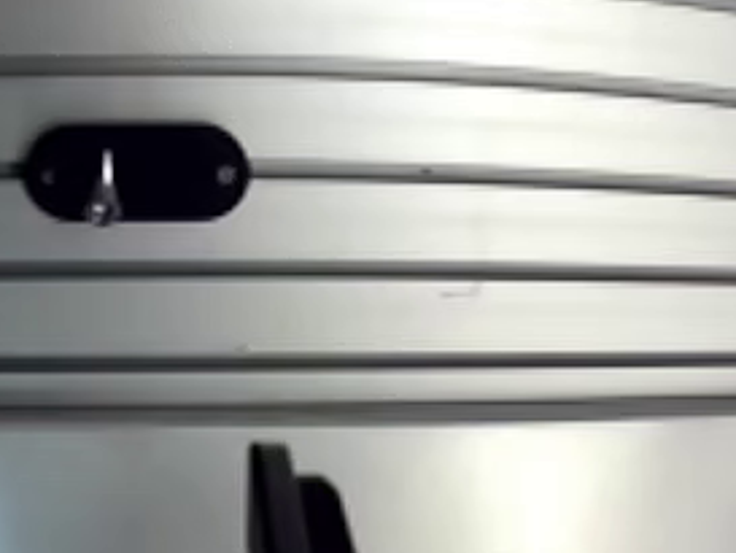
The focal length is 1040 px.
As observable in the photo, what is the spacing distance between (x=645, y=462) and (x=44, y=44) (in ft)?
1.30

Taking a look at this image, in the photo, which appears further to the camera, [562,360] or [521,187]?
[562,360]

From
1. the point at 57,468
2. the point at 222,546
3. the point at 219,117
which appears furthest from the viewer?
the point at 222,546

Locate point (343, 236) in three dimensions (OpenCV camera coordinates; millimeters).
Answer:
(-12, -20, 511)

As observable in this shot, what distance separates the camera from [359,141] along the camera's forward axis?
49.7 centimetres

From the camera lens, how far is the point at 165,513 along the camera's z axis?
531 millimetres

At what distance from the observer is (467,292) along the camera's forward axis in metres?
0.54

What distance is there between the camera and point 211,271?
1.663 ft

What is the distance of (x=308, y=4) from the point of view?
1.544ft

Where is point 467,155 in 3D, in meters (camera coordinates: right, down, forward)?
(0.050, -0.060, 0.510)

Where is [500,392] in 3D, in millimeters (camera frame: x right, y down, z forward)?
(72, 62, 559)

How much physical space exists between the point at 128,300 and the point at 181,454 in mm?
86

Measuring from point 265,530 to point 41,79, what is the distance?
36.8cm

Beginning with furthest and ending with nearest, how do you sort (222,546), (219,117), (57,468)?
(222,546) > (57,468) > (219,117)

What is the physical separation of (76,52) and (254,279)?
141 millimetres

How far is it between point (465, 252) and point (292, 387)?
0.11 m

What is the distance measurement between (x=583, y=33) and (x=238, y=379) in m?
0.25

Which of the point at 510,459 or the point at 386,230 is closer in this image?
the point at 386,230

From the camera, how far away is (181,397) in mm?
522

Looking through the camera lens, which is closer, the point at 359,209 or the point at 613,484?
the point at 359,209

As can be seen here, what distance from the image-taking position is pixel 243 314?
51.4cm

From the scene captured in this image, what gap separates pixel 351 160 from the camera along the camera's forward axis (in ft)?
1.64

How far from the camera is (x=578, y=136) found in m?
0.52
